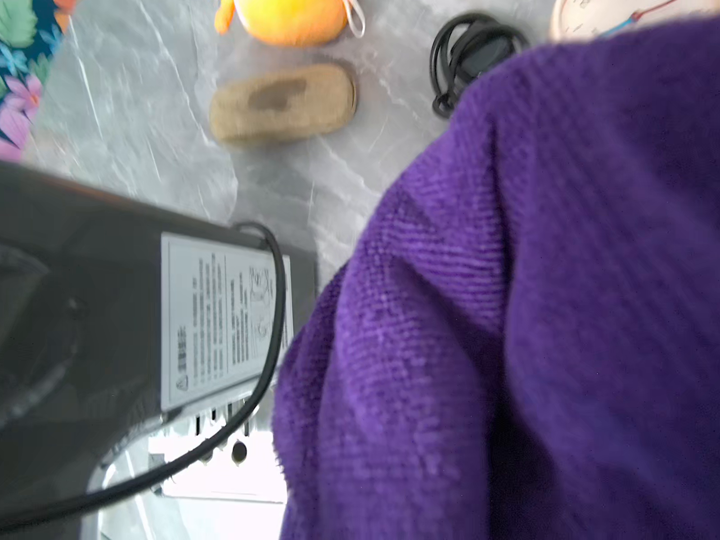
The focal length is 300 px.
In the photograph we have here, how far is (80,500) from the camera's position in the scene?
114 millimetres

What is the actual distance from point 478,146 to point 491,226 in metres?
0.015

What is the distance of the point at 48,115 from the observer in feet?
1.650

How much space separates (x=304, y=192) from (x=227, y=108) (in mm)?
116

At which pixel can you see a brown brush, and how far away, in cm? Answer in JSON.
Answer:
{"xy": [282, 106], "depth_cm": 31.2}

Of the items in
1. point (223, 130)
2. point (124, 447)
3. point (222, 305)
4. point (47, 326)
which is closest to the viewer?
point (47, 326)

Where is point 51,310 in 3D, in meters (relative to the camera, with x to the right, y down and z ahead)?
(-0.109, 0.013, 0.121)

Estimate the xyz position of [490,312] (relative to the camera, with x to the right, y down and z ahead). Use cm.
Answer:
(2.7, 0.8, 5.9)

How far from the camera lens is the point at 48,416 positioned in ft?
0.390

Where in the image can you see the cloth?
(577, 303)

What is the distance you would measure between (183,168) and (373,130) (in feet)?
0.810

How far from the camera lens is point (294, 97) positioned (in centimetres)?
30.8

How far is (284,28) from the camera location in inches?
11.19

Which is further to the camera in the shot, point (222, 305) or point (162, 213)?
point (222, 305)

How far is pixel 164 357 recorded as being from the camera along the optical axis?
0.159 metres

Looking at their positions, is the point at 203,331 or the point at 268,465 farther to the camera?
the point at 268,465

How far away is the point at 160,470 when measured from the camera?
0.127 m

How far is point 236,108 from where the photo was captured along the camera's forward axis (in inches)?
13.07

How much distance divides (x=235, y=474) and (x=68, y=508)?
21.0 centimetres
